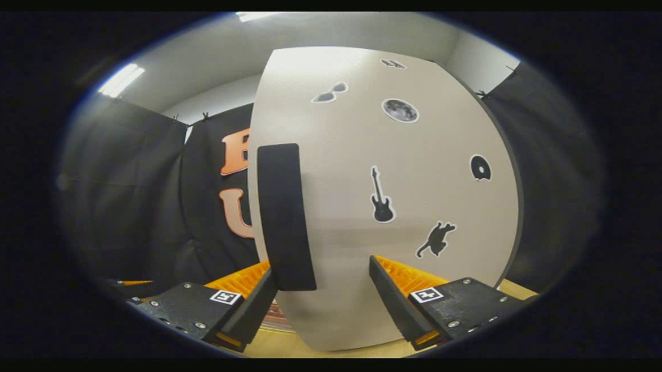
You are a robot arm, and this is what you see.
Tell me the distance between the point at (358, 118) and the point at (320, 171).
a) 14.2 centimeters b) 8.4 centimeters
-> b)
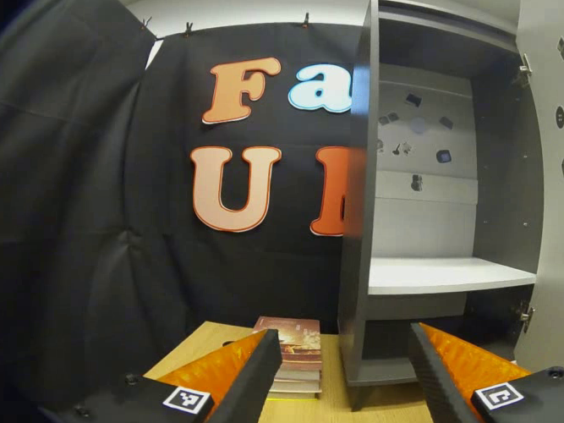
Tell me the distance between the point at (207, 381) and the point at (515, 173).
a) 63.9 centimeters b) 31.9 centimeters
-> a)
